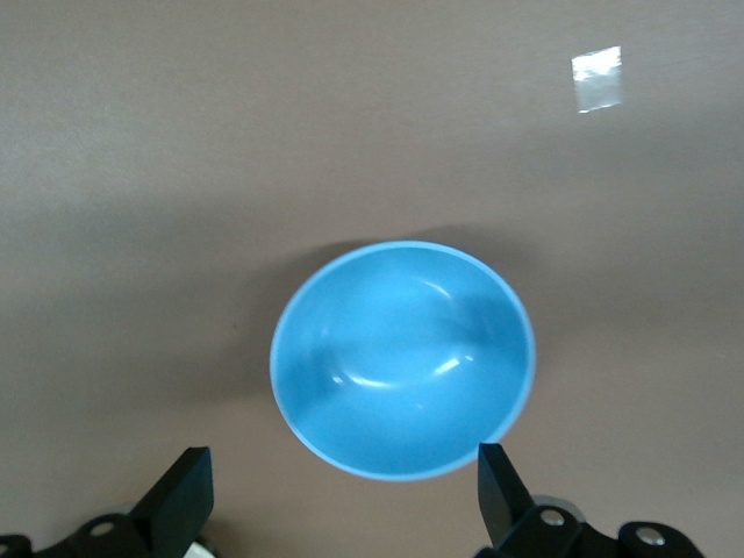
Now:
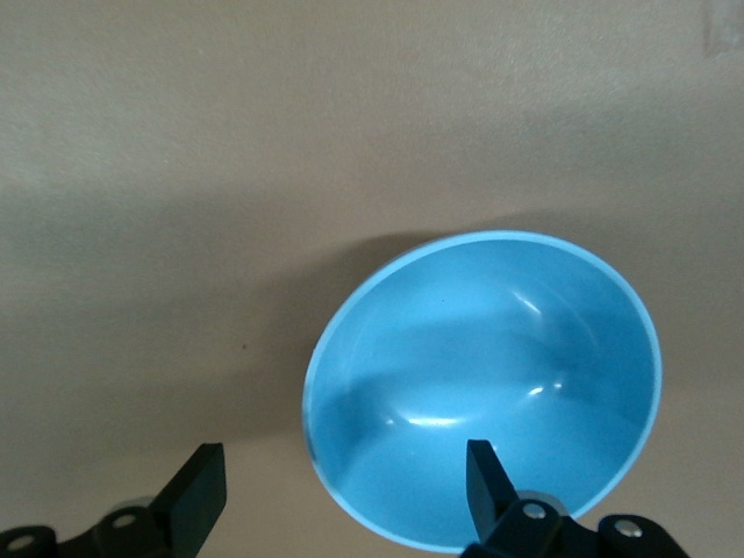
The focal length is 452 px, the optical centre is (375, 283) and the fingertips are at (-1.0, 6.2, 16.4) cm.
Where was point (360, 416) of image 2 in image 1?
[317, 377]
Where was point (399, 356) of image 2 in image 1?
[347, 331]
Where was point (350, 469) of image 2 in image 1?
[307, 413]
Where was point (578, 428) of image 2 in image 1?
[486, 386]
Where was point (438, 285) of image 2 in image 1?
[377, 278]
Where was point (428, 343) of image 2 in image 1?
[371, 321]
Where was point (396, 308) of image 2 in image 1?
[345, 295]
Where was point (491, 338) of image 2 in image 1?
[419, 319]
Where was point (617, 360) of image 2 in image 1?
[510, 336]
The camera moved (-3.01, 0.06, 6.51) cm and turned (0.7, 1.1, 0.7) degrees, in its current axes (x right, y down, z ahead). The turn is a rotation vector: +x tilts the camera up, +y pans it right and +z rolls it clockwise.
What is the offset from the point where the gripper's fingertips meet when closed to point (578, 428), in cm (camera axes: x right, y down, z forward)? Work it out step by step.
In image 1: (486, 386)
Lens distortion: small
With the camera's turn undone = (486, 386) rotated by (-0.7, -1.1, -0.7) degrees = (478, 390)
Disparity in x = 478 - 578 = -100 px
Pixels from centre = 478 - 375 = 103 px
Depth = (focal length * move right - pixels from centre * move ahead) / disparity = (452 * (-3.01) - 103 * 6.51) / (-100) = (-1360.52 - 670.53) / (-100) = -2031.05 / (-100) = 20.3 cm
Right of the camera = (x - centre x) * depth / focal length = (578 - 375) * 20.3 / 452 = 9.1 cm
Down from the camera = (y - centre y) * depth / focal length = (428 - 283) * 20.3 / 452 = 6.5 cm
Offset = (right, down, depth) - fingertips = (9.1, 6.5, 20.3) - (-1.0, 6.2, 16.4) = (10.1, 0.3, 3.9) cm
Would closing now pinch that exact spot? no
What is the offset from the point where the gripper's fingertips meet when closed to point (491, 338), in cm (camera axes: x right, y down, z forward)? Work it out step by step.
In image 1: (419, 319)
Lens distortion: small
With the camera's turn undone = (419, 319) rotated by (-0.7, -1.1, -0.7) degrees = (411, 324)
Disparity in x = 411 - 491 = -80 px
Pixels from centre = 411 - 375 = 36 px
Depth = (focal length * move right - pixels from centre * move ahead) / disparity = (452 * (-3.01) - 36 * 6.51) / (-80) = (-1360.52 - 234.36) / (-80) = -1594.88 / (-80) = 19.9 cm
Right of the camera = (x - centre x) * depth / focal length = (491 - 375) * 19.9 / 452 = 5.1 cm
Down from the camera = (y - centre y) * depth / focal length = (338 - 283) * 19.9 / 452 = 2.4 cm
Offset = (right, down, depth) - fingertips = (5.1, 2.4, 19.9) - (-1.0, 6.2, 16.4) = (6.1, -3.8, 3.5) cm
Would closing now pinch that exact spot? no
